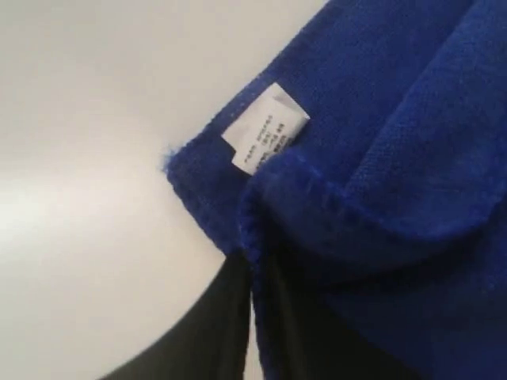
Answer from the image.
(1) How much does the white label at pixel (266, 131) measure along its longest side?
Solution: It comes to about 3.0 cm.
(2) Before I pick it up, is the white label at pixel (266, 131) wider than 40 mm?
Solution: Nope
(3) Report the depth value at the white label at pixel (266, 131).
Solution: Roughly 13.0 cm.
